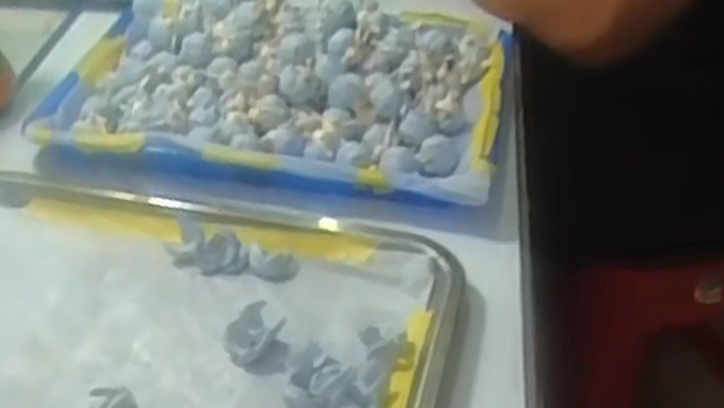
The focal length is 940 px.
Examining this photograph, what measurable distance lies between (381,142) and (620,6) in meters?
0.330

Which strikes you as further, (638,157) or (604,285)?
(604,285)

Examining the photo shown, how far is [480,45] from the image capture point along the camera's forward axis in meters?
0.788

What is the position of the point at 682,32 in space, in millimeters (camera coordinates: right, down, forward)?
(288, -154, 887)

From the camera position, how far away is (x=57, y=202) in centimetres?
60.4

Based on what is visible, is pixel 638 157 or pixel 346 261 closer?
pixel 346 261

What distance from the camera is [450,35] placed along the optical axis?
0.762m

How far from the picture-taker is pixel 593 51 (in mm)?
863

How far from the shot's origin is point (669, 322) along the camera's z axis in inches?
46.46

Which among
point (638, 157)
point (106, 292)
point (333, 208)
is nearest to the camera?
point (106, 292)

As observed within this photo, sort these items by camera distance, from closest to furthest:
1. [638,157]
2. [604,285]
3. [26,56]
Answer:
[26,56] → [638,157] → [604,285]

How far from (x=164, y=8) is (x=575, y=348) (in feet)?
2.204

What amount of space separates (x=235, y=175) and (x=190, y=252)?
6.6 centimetres

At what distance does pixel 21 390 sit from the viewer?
0.482m

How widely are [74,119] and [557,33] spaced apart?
0.403 m

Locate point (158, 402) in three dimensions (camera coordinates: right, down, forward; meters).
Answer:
(-0.104, 0.102, 0.472)

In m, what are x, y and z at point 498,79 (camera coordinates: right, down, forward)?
(0.103, -0.095, 0.733)

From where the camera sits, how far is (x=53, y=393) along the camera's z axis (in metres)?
0.480

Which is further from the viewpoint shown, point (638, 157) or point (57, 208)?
point (638, 157)

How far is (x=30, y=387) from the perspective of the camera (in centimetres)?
48.4

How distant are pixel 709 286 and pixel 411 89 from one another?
0.595 meters

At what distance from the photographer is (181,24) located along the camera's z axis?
0.747 metres

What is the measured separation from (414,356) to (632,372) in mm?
809
